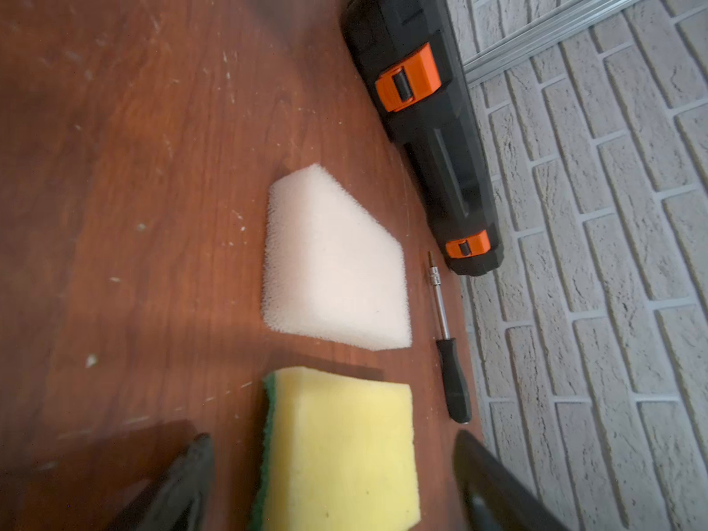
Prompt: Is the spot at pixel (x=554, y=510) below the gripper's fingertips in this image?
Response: Yes.

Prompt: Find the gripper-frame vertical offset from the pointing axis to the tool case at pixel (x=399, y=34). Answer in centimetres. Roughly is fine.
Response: The gripper should go 14 cm up.

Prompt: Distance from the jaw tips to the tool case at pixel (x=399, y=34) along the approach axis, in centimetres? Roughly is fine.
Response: Still 25 cm.

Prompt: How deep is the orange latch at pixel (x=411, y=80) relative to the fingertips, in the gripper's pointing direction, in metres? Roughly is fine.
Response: Approximately 0.26 m.

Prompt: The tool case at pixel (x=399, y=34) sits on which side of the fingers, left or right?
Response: Hmm, right.

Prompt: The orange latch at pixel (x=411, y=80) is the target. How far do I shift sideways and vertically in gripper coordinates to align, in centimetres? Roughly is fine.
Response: Shift 7 cm right and 11 cm up.

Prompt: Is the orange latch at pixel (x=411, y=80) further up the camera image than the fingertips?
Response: Yes.

